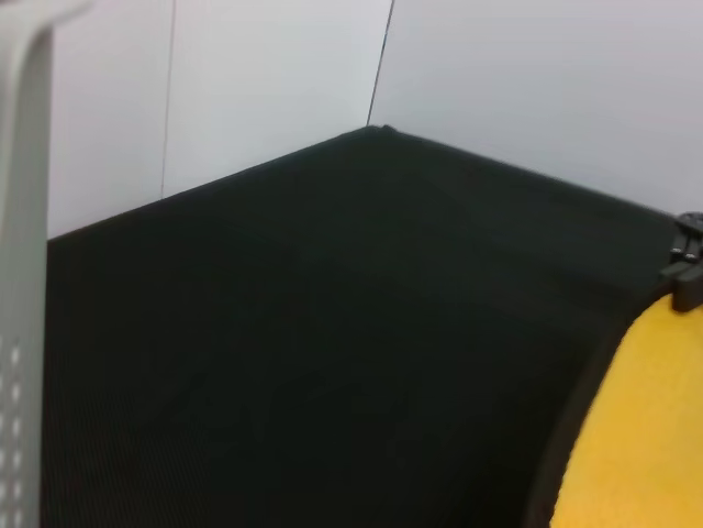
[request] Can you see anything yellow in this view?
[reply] Yes, at the lower right.
[request] Which is further off, the spot at <576, 233> or the spot at <447, 125>?
[reply] The spot at <447, 125>
[request] I want to know how far the tablecloth @ <307, 330> is from the camera.
[reply] Around 41 centimeters
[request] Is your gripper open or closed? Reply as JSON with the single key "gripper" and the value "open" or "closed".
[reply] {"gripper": "open"}
[request] In terms of depth, which comes first from the camera: the spot at <547, 164> or the spot at <64, 177>?
[reply] The spot at <64, 177>
[request] How far apart, point to point, are the tablecloth @ <307, 330> and the spot at <64, 177>?
[reply] Around 18 centimeters
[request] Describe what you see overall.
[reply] A plain black surface fills most of the view, and its far corner meets white upright panels with thin seams between them. A grey part with a row of pale dots runs along the left edge, and a yellow rounded part with a black edge shows at the lower right. Nothing is resting on the visible part of the black surface.
